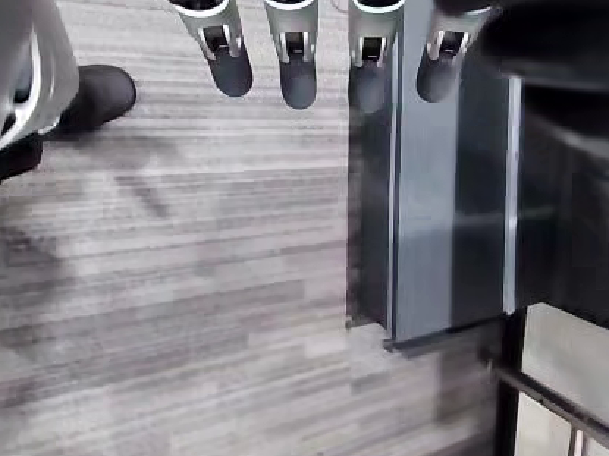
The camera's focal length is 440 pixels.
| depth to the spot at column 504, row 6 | 64 mm |
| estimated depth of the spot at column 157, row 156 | 600 mm |
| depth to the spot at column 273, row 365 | 714 mm |
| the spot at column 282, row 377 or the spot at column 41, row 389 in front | The spot at column 41, row 389 |
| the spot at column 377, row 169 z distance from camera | 641 mm |
